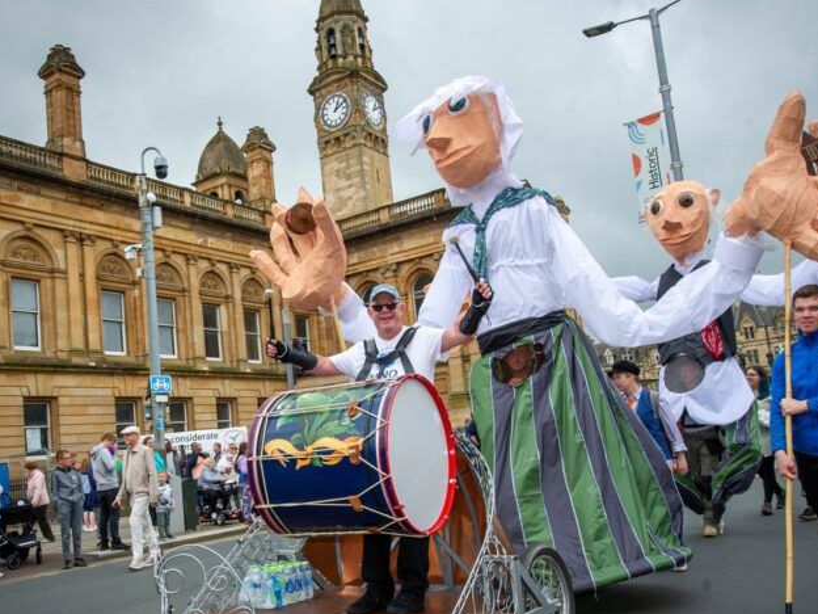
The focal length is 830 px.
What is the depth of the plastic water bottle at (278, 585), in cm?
450.8
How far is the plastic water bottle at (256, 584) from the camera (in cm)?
450.4
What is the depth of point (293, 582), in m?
4.613
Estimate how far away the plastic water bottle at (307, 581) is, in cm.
471.1
